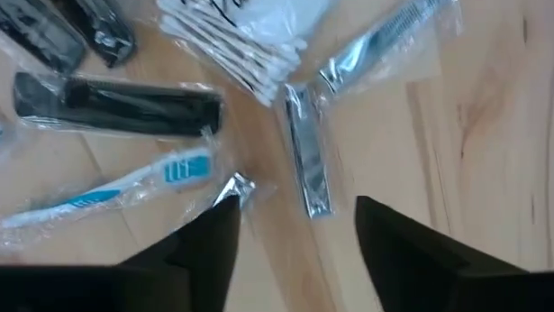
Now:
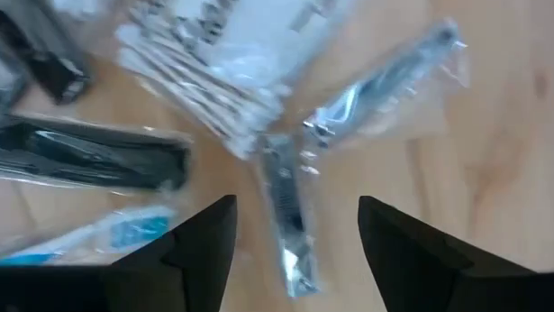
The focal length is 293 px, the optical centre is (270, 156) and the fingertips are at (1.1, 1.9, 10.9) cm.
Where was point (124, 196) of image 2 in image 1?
[170, 142]
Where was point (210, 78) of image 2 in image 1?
[239, 38]
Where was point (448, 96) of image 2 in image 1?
[443, 43]
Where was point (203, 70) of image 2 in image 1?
[232, 31]
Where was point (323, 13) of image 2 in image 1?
out of view
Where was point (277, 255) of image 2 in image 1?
[297, 184]
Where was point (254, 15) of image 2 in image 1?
out of view
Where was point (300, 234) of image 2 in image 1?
[315, 167]
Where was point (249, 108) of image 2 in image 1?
[272, 62]
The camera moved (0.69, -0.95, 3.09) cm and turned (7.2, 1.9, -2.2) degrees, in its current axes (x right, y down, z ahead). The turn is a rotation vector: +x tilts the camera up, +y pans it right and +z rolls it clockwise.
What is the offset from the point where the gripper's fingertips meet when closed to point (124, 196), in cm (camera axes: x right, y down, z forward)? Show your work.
Same point in image 1: (170, 142)
Lens distortion: small
With the camera's turn undone = (170, 142) rotated by (-7.2, -1.9, 2.2) degrees = (159, 175)
Parallax in x = 159 - 124 = 35 px
Pixels from centre = 159 - 270 = -111 px
Depth = (focal length * move right - pixels from centre * move ahead) / parallax = (293 * 0.69 - (-111) * 3.09) / 35 = (202.17 - (-342.99)) / 35 = 545.16 / 35 = 15.6 cm
Right of the camera = (x - centre x) * depth / focal length = (124 - 270) * 15.6 / 293 = -7.8 cm
Down from the camera = (y - centre y) * depth / focal length = (196 - 156) * 15.6 / 293 = 2.1 cm
Offset = (right, down, depth) - fingertips = (-7.8, 2.1, 15.6) - (1.1, 1.9, 10.9) = (-8.9, 0.2, 4.7) cm
Is that point where the fingertips would close? no
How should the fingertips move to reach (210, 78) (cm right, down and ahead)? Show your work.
Same point in image 1: (239, 38)
Lens distortion: small
With the camera's turn undone = (239, 38) rotated by (-7.2, -1.9, 2.2) degrees = (234, 77)
Parallax in x = 234 - 210 = 24 px
Pixels from centre = 234 - 270 = -36 px
Depth = (focal length * move right - pixels from centre * move ahead) / parallax = (293 * 0.69 - (-36) * 3.09) / 24 = (202.17 - (-111.24)) / 24 = 313.41 / 24 = 13.1 cm
Right of the camera = (x - centre x) * depth / focal length = (210 - 270) * 13.1 / 293 = -2.7 cm
Down from the camera = (y - centre y) * depth / focal length = (78 - 156) * 13.1 / 293 = -3.5 cm
Offset = (right, down, depth) - fingertips = (-2.7, -3.5, 13.1) - (1.1, 1.9, 10.9) = (-3.8, -5.4, 2.2) cm
Is that point where the fingertips would close? no
